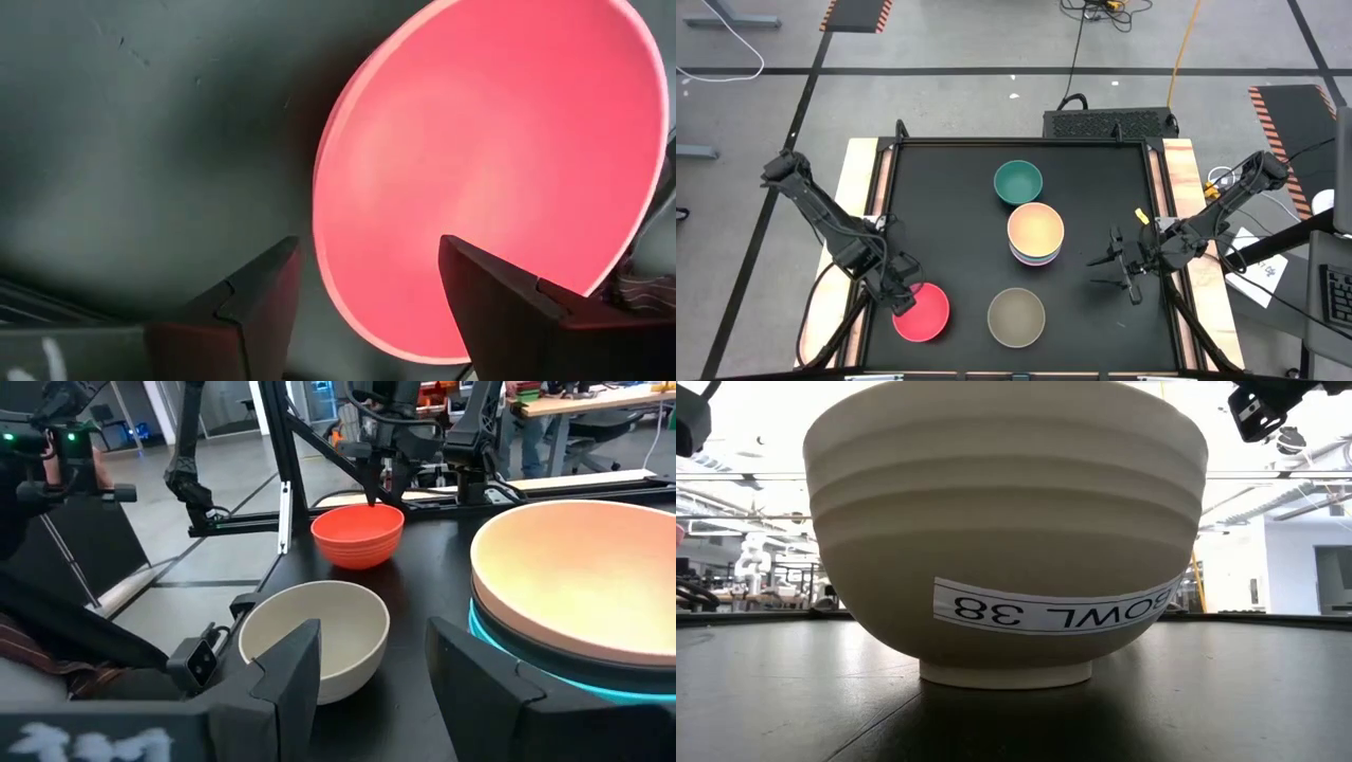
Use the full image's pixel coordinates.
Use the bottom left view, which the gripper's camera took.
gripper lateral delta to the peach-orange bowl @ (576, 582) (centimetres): right by 16
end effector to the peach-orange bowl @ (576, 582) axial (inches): 5
